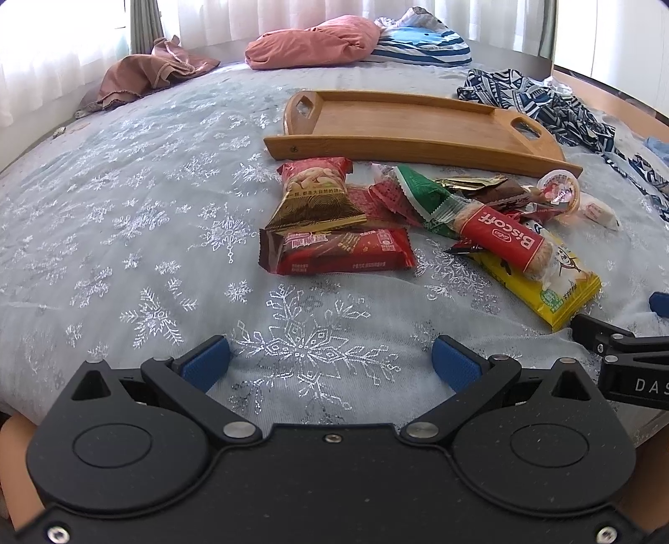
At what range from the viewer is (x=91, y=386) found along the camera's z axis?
0.224 ft

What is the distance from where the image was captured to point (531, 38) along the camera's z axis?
1.166m

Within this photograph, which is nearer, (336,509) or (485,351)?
(336,509)

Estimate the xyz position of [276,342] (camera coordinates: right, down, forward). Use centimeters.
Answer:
(-2.8, 3.8, 14.9)

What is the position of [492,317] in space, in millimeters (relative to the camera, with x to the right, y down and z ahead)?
(89, 30, 157)

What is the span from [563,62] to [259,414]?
1903 millimetres

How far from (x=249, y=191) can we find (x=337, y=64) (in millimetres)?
992

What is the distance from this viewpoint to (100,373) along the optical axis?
7.1cm

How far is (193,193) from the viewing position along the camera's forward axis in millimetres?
261

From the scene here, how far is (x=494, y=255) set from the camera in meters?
0.174

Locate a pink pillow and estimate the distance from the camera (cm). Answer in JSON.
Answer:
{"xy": [313, 42], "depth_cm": 91.5}

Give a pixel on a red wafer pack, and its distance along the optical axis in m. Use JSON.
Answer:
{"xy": [338, 250], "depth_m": 0.178}

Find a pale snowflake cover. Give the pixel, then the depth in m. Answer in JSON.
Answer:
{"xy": [126, 233], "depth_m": 0.221}

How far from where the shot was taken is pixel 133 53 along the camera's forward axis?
3.619 ft

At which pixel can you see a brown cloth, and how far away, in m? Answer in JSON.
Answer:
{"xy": [154, 74], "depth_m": 0.914}

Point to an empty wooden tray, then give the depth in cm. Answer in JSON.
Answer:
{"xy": [418, 125], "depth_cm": 38.8}

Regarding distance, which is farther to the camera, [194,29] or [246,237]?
[194,29]

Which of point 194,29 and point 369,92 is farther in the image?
point 194,29

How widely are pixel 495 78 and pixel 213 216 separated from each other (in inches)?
26.92

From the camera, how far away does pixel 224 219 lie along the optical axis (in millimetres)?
227

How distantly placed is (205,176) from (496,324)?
0.281 metres

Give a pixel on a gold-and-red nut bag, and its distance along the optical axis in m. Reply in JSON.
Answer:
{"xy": [315, 194], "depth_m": 0.199}

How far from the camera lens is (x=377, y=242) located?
184 millimetres
